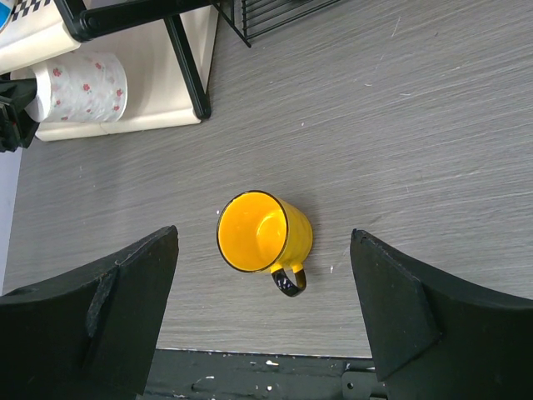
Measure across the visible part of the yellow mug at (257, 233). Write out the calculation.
True span ≈ 10.9 cm
Edges: (220, 215), (305, 258)
Apparent span = √((305 − 220)² + (258 − 215)²) = 95 px
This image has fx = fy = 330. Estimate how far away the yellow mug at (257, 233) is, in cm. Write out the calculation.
Depth = focal length × true span ÷ apparent span = 330 × 10.9 ÷ 95 = 37.9 cm
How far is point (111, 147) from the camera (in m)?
0.625
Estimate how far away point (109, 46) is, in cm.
65.2
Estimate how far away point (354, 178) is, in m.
0.393
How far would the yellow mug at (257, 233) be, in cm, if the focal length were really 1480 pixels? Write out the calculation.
Depth = focal length × true span ÷ apparent span = 1480 × 10.9 ÷ 95 = 169.8 cm
